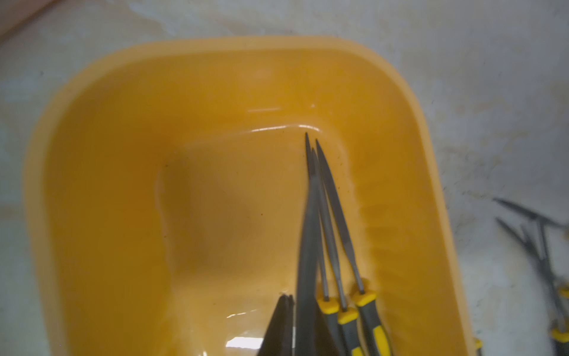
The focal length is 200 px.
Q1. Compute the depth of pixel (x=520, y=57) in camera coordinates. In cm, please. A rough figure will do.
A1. Roughly 23 cm

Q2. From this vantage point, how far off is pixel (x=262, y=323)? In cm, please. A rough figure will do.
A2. Roughly 13 cm

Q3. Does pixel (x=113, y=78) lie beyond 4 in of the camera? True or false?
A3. False

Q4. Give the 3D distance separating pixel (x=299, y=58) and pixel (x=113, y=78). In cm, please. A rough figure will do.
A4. Roughly 7 cm

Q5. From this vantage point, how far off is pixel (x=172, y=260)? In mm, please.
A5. Roughly 122 mm

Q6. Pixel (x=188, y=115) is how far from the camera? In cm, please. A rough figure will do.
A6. Roughly 11 cm

